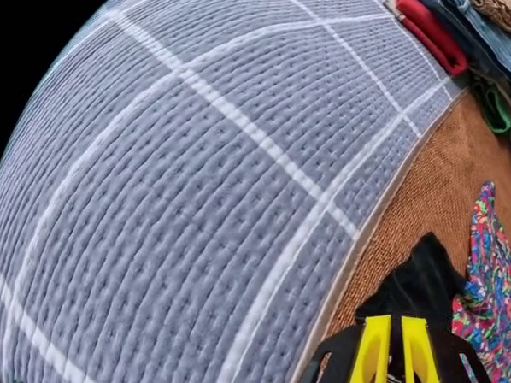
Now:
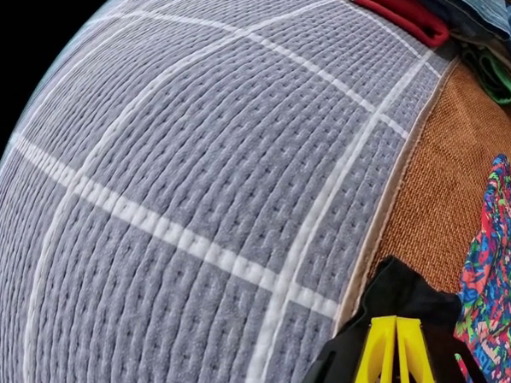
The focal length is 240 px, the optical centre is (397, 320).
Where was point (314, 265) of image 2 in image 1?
[346, 197]
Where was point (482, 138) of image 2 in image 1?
[474, 155]
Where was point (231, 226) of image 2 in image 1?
[297, 149]
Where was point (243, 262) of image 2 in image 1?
[300, 175]
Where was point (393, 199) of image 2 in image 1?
[404, 175]
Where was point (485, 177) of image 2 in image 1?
[471, 185]
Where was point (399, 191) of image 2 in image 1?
[409, 171]
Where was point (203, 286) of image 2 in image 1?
[269, 179]
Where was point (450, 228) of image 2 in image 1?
[440, 211]
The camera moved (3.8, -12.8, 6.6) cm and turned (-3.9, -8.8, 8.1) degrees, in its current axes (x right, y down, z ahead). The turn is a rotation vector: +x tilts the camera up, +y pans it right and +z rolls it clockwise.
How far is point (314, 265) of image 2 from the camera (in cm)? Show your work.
Same point in image 1: (346, 197)
Lens distortion: too large to triangulate
Estimated depth ≈ 24.3 cm
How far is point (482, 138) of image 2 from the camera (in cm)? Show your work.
Same point in image 1: (474, 155)
Lens distortion: too large to triangulate
Estimated depth ≈ 48.0 cm
